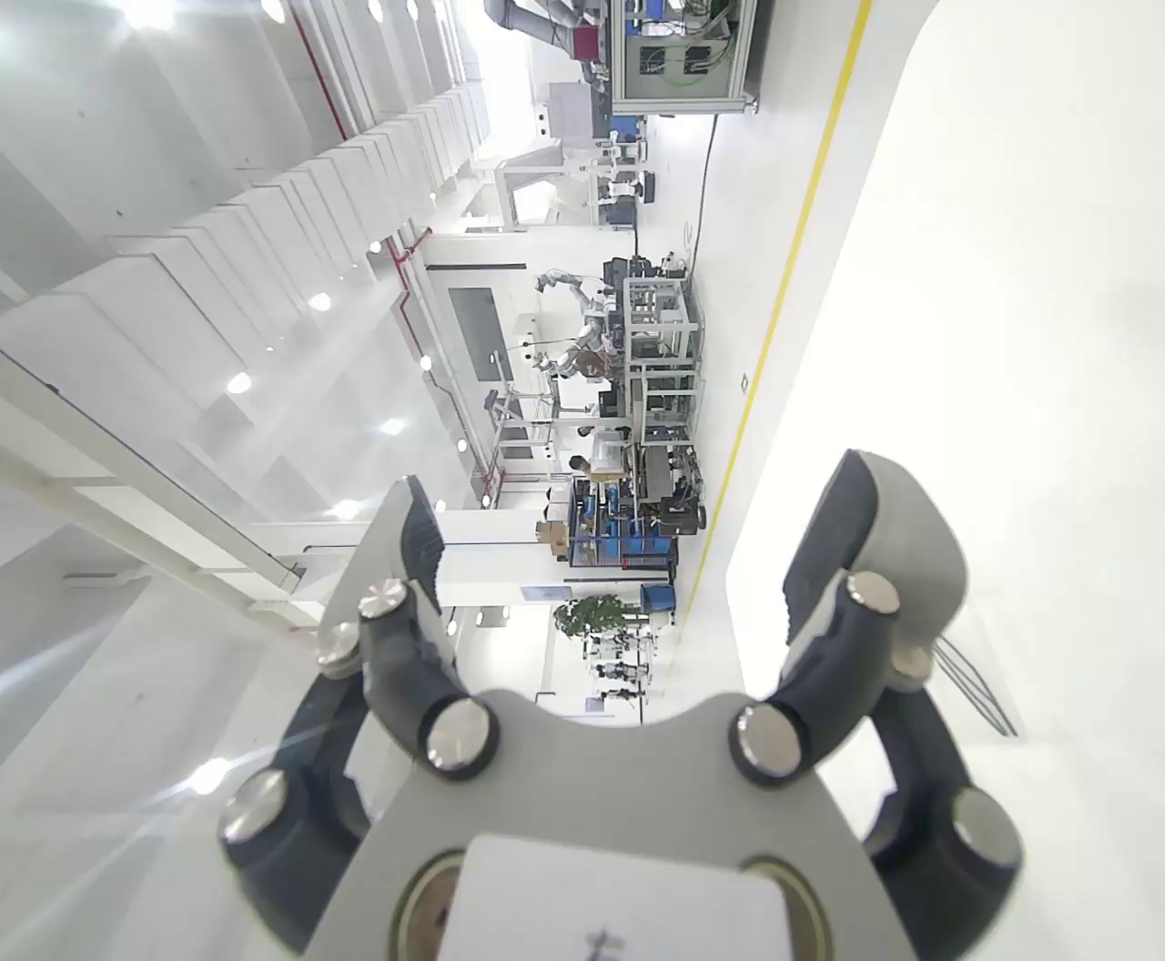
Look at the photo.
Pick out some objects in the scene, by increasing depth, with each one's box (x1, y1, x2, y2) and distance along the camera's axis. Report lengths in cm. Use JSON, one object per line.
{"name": "cardboard box", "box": [536, 521, 569, 556], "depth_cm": 557.8}
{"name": "blue plastic bin", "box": [641, 584, 675, 613], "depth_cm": 558.8}
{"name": "green leafy plant", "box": [553, 594, 624, 637], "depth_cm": 584.5}

